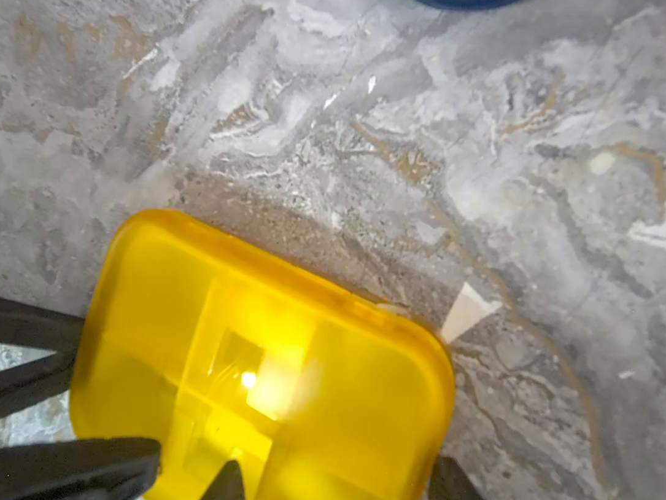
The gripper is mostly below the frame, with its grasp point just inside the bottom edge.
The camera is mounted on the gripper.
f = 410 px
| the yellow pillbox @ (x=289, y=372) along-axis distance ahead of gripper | 1.4 cm. |
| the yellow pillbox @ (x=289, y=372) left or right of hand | Left. |
